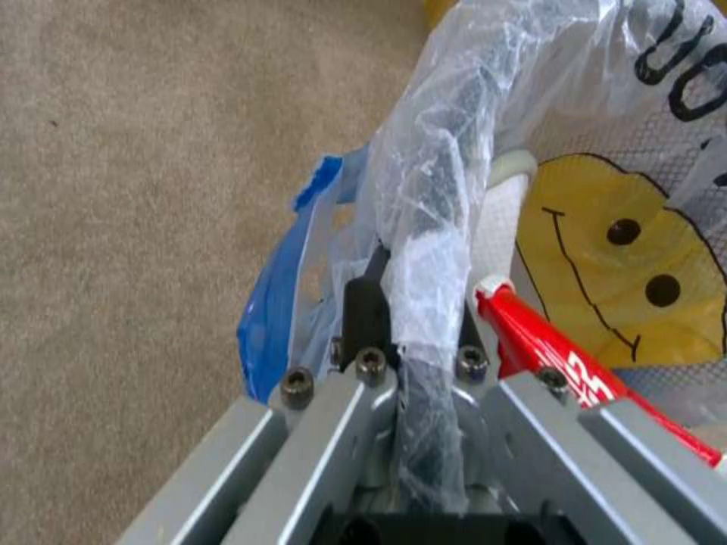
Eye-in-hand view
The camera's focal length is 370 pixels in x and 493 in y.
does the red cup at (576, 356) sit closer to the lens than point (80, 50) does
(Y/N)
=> Y
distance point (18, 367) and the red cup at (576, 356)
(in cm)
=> 41.8 cm
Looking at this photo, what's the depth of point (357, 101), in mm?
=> Roughly 625 mm.
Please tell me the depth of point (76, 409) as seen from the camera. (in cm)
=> Roughly 31.9 cm from the viewpoint.
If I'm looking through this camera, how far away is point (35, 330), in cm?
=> The camera is 32.9 cm from point (35, 330).
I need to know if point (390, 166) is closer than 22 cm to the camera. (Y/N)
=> Y
